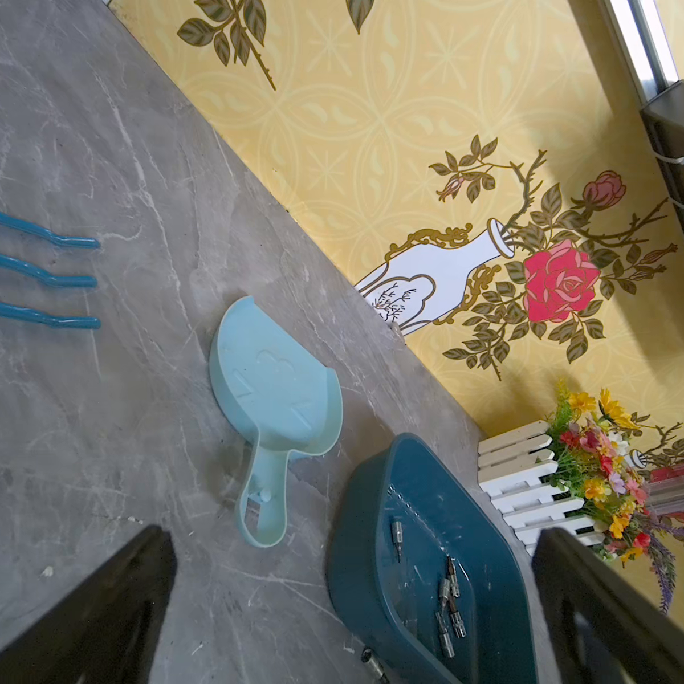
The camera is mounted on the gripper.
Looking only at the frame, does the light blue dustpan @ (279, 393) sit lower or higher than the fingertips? higher
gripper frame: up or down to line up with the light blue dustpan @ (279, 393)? down
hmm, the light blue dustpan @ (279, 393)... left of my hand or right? left
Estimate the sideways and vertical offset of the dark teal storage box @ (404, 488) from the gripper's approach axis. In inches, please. 2.4 inches right / 9.5 inches down
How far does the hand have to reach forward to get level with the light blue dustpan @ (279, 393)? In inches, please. 9.1 inches
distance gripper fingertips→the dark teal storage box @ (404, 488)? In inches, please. 13.6 inches
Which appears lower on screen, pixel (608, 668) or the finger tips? pixel (608, 668)
